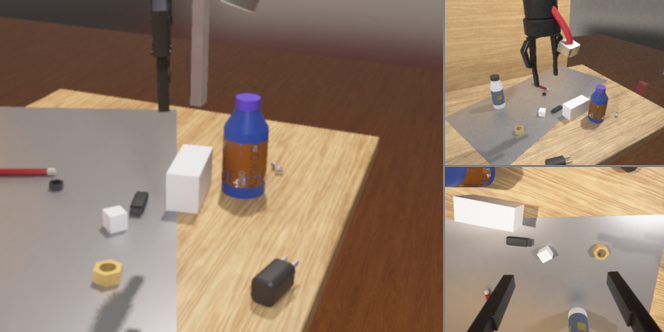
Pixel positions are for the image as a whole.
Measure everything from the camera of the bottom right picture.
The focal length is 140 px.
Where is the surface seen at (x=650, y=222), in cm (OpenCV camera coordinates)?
(17.2, -5.0, 24.5)

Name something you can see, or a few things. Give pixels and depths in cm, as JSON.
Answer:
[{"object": "cube", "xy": [545, 254], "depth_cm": 26.5}, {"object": "plug", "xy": [518, 242], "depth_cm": 27.1}, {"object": "nut", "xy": [602, 255], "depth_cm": 27.2}, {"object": "box", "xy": [488, 212], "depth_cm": 21.3}]

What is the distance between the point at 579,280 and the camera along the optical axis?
0.31 m

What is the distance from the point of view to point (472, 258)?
306 millimetres

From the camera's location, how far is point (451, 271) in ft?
1.06

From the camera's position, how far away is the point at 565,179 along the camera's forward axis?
0.753ft

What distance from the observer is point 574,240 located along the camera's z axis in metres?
0.27

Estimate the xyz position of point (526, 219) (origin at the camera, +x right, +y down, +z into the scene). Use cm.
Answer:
(-5.1, -5.8, 26.2)

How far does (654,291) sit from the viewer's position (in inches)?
11.95

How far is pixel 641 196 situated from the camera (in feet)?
0.76

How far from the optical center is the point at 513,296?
33.9 cm

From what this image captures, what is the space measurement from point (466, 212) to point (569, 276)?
0.714ft
